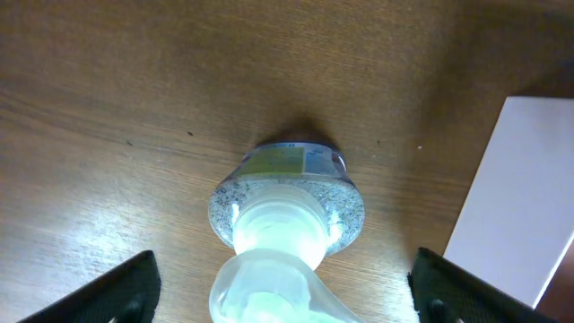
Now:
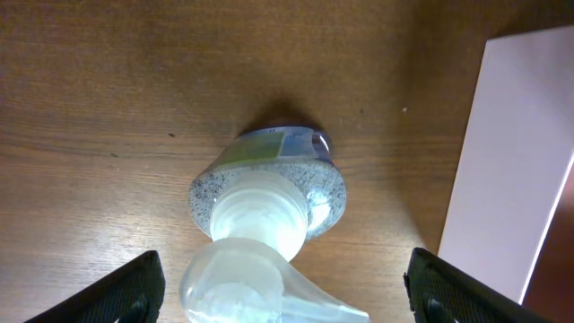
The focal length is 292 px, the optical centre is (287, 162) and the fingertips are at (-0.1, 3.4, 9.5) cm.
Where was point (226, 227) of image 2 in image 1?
[252, 237]
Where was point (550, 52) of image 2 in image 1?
[567, 120]
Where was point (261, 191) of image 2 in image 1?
[288, 205]
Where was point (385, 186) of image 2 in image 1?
[388, 217]
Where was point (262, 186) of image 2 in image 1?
[289, 200]
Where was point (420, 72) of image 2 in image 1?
[440, 114]
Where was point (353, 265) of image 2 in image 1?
[344, 289]
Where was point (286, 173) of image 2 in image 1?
[311, 190]
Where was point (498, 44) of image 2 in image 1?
[517, 102]
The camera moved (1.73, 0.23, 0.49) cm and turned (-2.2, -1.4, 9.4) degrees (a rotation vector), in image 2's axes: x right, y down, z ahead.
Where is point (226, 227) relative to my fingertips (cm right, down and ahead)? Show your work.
In image 1: (252, 237)
Lens distortion: small
With the camera's turn undone = (252, 237) rotated by (2.2, 1.4, -9.4) degrees = (271, 229)
Shift in x = 271 - 226 = 45 px
Pixels from centre = 271 - 287 = -16 px
Depth = (focal length * move right - pixels from centre * move ahead) / shift = (292 * 1.73 - (-16) * 0.49) / 45 = (505.16 - (-7.84)) / 45 = 513 / 45 = 11.4 cm
Right of the camera = (x - centre x) * depth / focal length = (226 - 287) * 11.4 / 292 = -2.4 cm
Down from the camera = (y - centre y) * depth / focal length = (227 - 162) * 11.4 / 292 = 2.5 cm
Offset = (right, down, depth) - fingertips = (-2.4, 2.5, 11.4) - (-0.1, 3.4, 9.5) = (-2.3, -0.9, 1.9) cm
Between the fingers? no
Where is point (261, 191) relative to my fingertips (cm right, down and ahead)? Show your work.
In image 1: (288, 205)
Lens distortion: small
With the camera's turn undone = (288, 205) rotated by (2.2, 1.4, -9.4) degrees = (301, 192)
Shift in x = 301 - 261 = 40 px
Pixels from centre = 301 - 287 = 14 px
Depth = (focal length * move right - pixels from centre * move ahead) / shift = (292 * 1.73 - 14 * 0.49) / 40 = (505.16 - 6.86) / 40 = 498.3 / 40 = 12.5 cm
Right of the camera = (x - centre x) * depth / focal length = (261 - 287) * 12.5 / 292 = -1.1 cm
Down from the camera = (y - centre y) * depth / focal length = (191 - 162) * 12.5 / 292 = 1.2 cm
Offset = (right, down, depth) - fingertips = (-1.1, 1.2, 12.5) - (-0.1, 3.4, 9.5) = (-1.0, -2.2, 3.0) cm
Between the fingers? no
